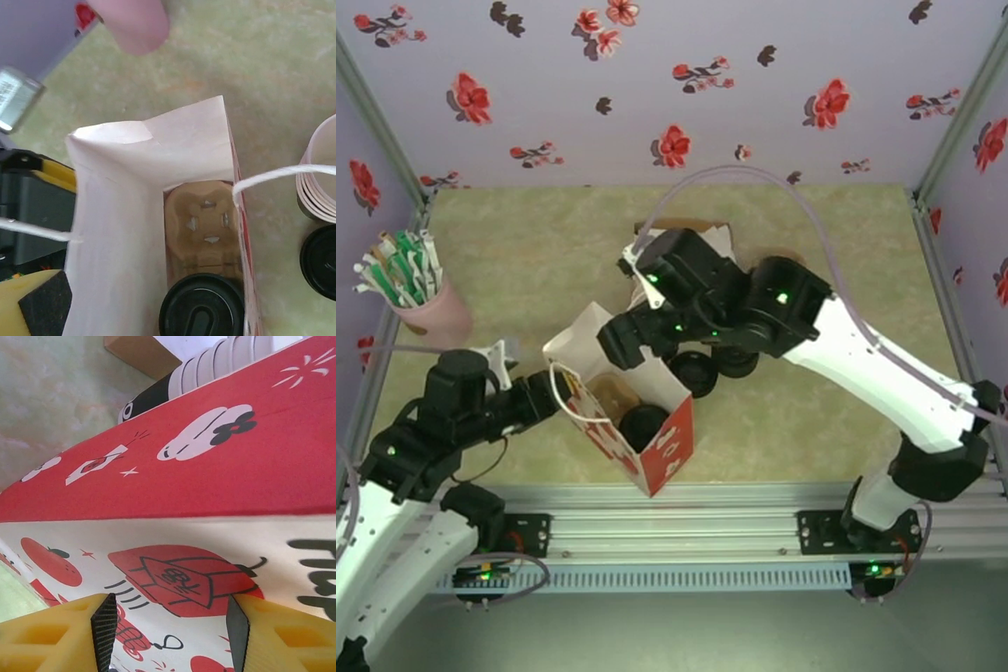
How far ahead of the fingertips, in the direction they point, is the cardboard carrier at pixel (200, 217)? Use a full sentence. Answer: Only counting the approach direction, the cardboard carrier at pixel (200, 217) is forward of the fingertip plane by 25.6 centimeters.
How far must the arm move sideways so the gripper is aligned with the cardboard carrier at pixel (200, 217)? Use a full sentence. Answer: Relative to the jaws, the side-to-side position of the cardboard carrier at pixel (200, 217) is 1.2 centimeters to the left.
